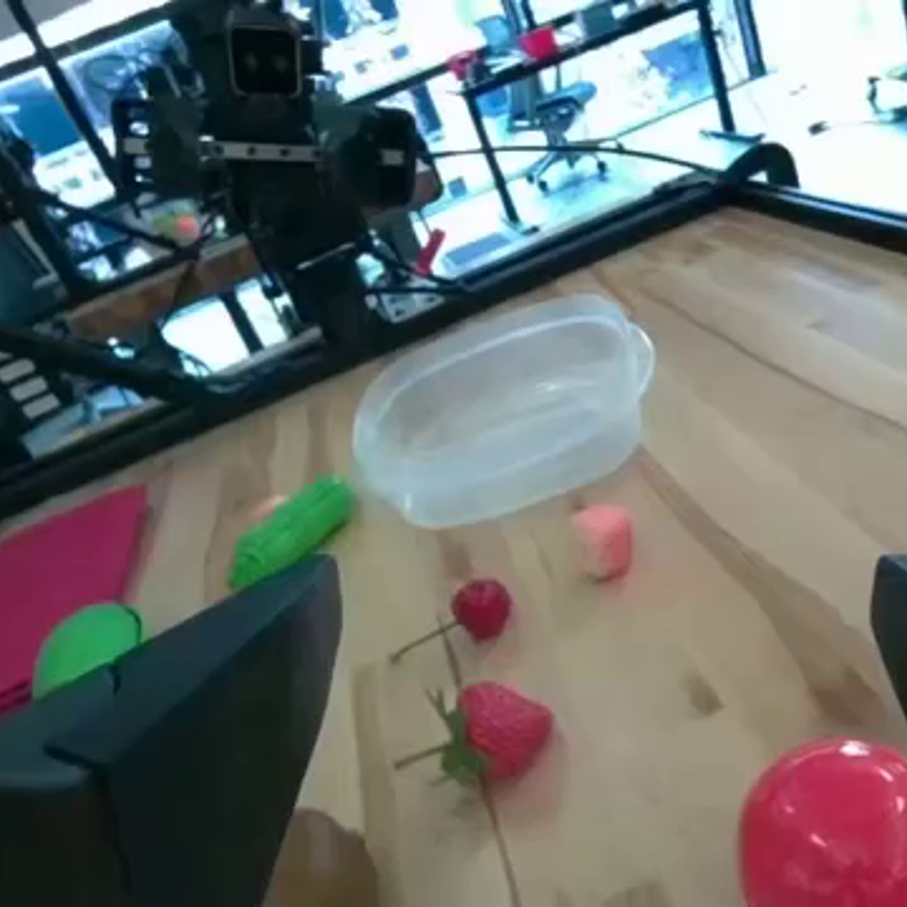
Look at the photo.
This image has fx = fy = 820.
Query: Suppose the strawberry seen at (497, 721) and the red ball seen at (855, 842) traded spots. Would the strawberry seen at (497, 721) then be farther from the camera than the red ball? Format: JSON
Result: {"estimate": "no"}
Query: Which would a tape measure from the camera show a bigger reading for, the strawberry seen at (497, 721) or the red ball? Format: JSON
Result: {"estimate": "the strawberry"}
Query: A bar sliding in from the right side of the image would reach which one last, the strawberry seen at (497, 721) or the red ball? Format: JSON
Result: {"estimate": "the strawberry"}
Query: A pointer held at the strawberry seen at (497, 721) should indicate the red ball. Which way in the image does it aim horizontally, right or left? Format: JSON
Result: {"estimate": "right"}
